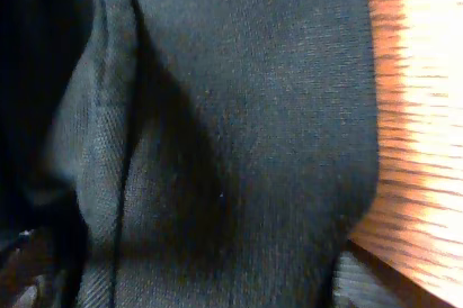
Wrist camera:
For alignment with the black garment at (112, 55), what lateral step should the arm take? Use cm. Use a full sentence.
The TCP must translate sideways to align with the black garment, by 1.9 centimetres left.
For the tool to point directly at the black garment, does it move up or down in the camera picture? Use a full sentence.
Judging by the wrist camera, the tool tip reaches alignment with the black garment by moving up.
What's the approach-axis offset to the black garment from the fingertips? Use cm. Use a full sentence.
For the fingertips to be even with the black garment, the arm must advance 1.3 centimetres.
